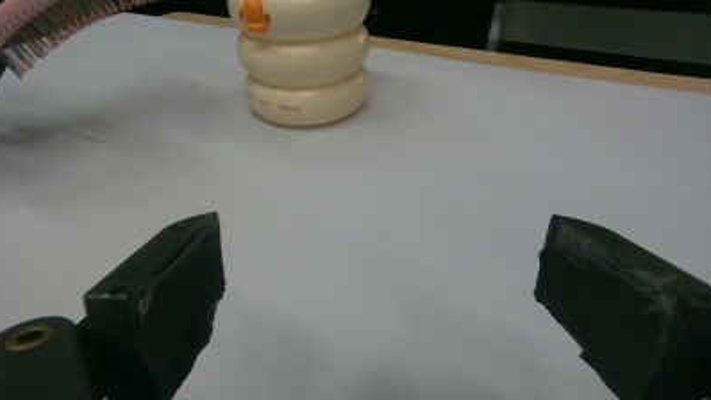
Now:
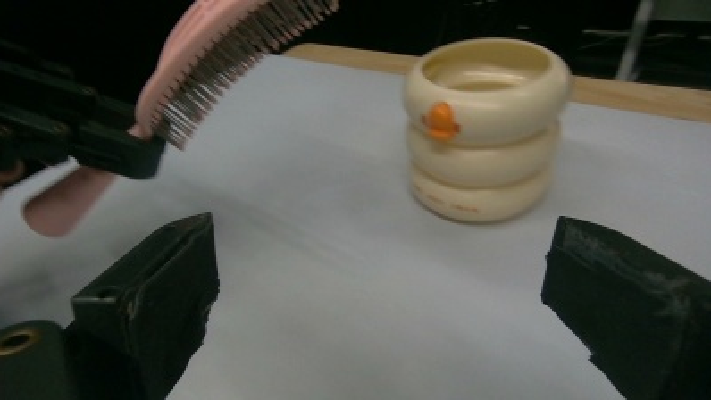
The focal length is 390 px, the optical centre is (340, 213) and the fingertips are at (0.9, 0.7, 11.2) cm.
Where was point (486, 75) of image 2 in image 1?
out of view
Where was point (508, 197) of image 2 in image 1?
[328, 98]
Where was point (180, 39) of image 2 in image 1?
out of view
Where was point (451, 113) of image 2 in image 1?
[261, 3]
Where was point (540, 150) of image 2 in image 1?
[350, 52]
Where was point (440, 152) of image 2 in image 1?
[261, 50]
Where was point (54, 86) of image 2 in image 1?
out of view
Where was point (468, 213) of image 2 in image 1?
[294, 114]
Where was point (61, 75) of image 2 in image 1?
out of view
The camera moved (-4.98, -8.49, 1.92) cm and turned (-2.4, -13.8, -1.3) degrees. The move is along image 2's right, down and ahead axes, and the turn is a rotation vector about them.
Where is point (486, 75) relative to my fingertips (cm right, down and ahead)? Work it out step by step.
Match in image 1: out of view, so can't triangulate
Estimated depth: about 27.9 cm
Right of the camera = (x - centre x) * depth / focal length = (486 - 340) * 27.9 / 390 = 10.4 cm
Down from the camera = (y - centre y) * depth / focal length = (75 - 213) * 27.9 / 390 = -9.9 cm
Offset = (right, down, depth) - fingertips = (10.4, -9.9, 27.9) - (0.9, 0.7, 11.2) = (9.5, -10.6, 16.7) cm
Would the fingertips close on that exact spot? no
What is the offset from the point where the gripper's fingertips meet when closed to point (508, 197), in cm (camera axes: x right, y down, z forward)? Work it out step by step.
Match in image 1: (328, 98)
Lens distortion: small
With the camera's turn undone = (328, 98) rotated by (2.4, 13.8, 1.3) degrees = (427, 78)
Shift in y = 78 - 197 = -119 px
Pixels from centre = 78 - 213 = -135 px
Depth = (focal length * move down - pixels from centre * move ahead) / shift = (390 * (-8.49) - (-135) * 1.92) / (-119) = (-3311.1 - (-259.2)) / (-119) = -3051.9 / (-119) = 25.6 cm
Right of the camera = (x - centre x) * depth / focal length = (508 - 340) * 25.6 / 390 = 11.0 cm
Down from the camera = (y - centre y) * depth / focal length = (197 - 213) * 25.6 / 390 = -1.1 cm
Offset = (right, down, depth) - fingertips = (11.0, -1.1, 25.6) - (0.9, 0.7, 11.2) = (10.1, -1.8, 14.4) cm
Would the fingertips close on that exact spot? no
